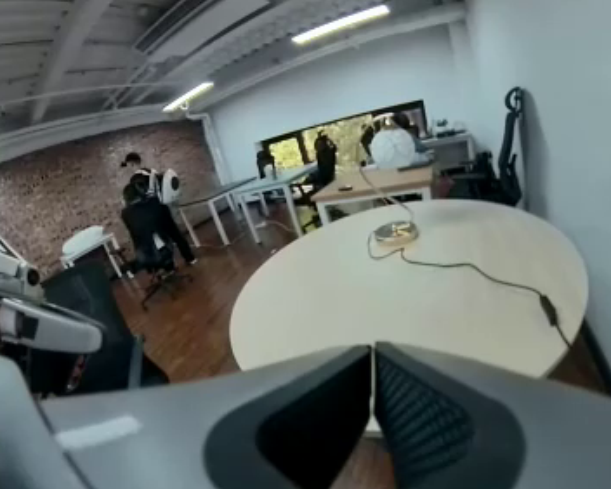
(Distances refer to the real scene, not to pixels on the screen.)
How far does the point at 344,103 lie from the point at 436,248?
3951 millimetres

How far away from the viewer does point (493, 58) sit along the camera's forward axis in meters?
1.551

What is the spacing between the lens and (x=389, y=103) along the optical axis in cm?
354.2

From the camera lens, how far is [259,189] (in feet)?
10.115

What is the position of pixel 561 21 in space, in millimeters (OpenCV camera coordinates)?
(979, -914, 517)

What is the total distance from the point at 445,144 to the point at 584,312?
3305 mm

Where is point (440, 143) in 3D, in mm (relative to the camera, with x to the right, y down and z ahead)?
(1554, -1208, 2685)

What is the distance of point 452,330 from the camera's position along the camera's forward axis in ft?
1.375

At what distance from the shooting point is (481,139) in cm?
274.5

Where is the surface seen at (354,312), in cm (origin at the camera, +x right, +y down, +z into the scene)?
(10.5, 15.3, 56.9)

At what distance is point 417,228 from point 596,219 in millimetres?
781

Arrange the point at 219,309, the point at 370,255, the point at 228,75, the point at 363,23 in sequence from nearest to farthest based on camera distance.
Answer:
the point at 370,255 → the point at 219,309 → the point at 363,23 → the point at 228,75

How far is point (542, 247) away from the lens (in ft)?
1.603

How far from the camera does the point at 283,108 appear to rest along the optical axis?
4.445 m

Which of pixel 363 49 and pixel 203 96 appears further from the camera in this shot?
pixel 203 96

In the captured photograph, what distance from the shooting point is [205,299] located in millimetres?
2597

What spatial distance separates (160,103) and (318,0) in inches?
134.27

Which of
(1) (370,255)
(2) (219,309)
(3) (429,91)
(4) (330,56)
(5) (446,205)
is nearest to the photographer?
(1) (370,255)

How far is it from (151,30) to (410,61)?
330.3 cm

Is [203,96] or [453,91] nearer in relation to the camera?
[453,91]

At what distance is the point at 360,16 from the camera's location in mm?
2187

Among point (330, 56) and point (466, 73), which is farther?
point (330, 56)

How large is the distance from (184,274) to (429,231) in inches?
120.73
